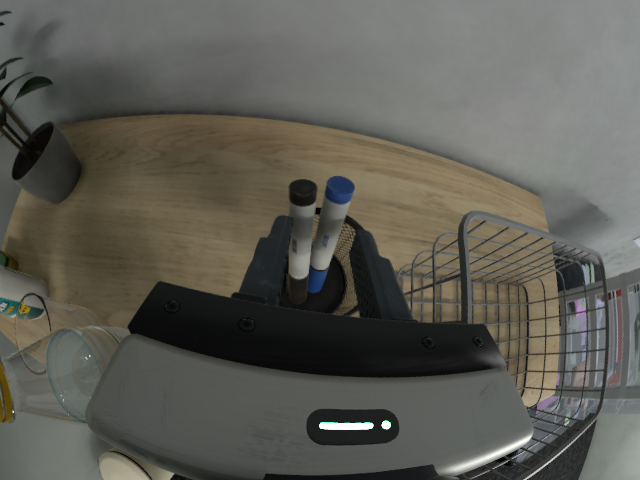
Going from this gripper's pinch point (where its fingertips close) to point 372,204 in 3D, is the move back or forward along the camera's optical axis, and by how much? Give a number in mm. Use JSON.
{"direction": "forward", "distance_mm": 148}

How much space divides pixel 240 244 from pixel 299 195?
0.14 meters

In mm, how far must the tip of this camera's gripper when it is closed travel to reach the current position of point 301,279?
63

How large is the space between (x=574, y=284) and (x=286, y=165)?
3.736 ft

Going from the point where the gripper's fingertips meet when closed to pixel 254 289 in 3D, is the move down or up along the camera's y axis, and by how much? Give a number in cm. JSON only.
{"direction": "down", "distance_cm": 2.0}

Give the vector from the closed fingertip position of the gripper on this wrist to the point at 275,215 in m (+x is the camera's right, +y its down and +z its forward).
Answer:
(-0.052, -0.026, 0.123)

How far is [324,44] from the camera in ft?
0.69

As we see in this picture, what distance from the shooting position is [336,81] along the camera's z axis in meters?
0.26

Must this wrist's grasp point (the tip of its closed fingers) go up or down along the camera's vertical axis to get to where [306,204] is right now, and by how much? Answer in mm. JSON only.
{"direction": "up", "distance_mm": 19}

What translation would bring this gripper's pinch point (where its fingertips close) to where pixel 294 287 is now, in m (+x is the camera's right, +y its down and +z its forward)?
(-0.024, 0.044, 0.059)

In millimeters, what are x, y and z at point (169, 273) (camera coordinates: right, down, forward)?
(-165, 37, 235)

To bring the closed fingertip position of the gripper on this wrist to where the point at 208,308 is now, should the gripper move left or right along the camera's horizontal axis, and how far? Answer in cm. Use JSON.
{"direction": "left", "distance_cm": 3.0}

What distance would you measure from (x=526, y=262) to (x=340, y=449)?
1.497 ft

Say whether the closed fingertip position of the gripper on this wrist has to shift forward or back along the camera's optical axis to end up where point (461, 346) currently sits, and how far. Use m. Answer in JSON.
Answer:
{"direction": "back", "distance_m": 0.091}

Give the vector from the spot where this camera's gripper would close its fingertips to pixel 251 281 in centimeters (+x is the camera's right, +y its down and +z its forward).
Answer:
(-2.7, 1.8, -6.4)

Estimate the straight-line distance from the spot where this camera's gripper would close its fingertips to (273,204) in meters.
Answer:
0.14

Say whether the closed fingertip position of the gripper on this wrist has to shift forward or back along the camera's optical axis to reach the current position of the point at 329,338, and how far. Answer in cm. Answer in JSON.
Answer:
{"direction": "back", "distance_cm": 9.4}

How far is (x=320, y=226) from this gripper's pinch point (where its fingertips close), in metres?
0.02

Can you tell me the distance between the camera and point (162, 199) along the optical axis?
0.26 metres

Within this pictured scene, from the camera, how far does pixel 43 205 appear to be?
0.714ft
